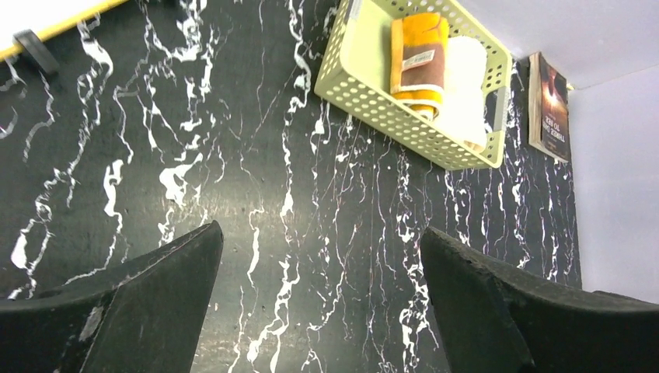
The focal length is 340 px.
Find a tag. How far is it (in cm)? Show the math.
Pixel: (424, 57)
Edge pixels: (402, 65), (433, 54)
Size in pixels = sqrt((433 - 402)**2 + (65 - 54)**2) = 33 px
Real size ~ 4.3 cm
Depth = focal length * real size / size in pixels = 340 * 4.3 / 33 = 44.3 cm
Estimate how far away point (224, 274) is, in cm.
34.8
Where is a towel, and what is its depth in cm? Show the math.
Pixel: (420, 31)
Edge pixels: (392, 65), (444, 66)
Size in pixels = sqrt((444 - 392)**2 + (66 - 65)**2) = 52 px
Real size ~ 7.1 cm
Depth = focal length * real size / size in pixels = 340 * 7.1 / 52 = 46.4 cm
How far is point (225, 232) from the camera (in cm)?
35.4
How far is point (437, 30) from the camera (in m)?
0.468
